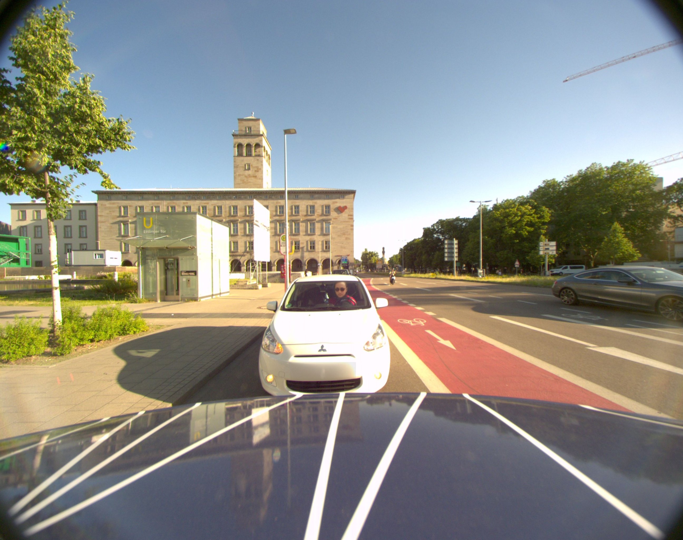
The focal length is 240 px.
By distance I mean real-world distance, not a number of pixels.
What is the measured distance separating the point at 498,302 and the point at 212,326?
37.8 feet

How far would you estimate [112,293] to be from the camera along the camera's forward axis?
534 inches

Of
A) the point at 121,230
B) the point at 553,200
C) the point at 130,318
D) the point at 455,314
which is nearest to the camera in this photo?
the point at 130,318

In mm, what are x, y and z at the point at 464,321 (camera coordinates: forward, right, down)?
(7514, 3802, 1521)

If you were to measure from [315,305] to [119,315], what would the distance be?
5.30 metres

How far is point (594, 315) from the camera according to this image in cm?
760

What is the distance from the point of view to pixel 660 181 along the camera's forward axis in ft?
199

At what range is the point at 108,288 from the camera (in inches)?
527

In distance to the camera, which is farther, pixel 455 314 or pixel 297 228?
pixel 297 228

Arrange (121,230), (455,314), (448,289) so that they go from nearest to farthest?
(455,314) → (448,289) → (121,230)

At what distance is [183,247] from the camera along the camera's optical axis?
11.1m

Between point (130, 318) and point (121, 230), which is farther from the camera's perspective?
point (121, 230)

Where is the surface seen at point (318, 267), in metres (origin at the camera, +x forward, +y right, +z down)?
(59.53, -6.09, -1.34)

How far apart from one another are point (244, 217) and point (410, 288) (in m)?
48.2

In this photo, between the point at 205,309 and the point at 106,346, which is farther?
the point at 205,309

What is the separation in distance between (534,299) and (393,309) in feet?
24.1

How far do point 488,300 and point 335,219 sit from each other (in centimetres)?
4745

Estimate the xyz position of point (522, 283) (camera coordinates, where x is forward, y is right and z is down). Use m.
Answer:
(17.98, 13.47, 0.80)

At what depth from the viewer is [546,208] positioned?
5236 centimetres

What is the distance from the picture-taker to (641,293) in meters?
6.62

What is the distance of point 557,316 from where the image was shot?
24.9 feet

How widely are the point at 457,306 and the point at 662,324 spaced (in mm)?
5175

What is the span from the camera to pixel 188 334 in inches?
241
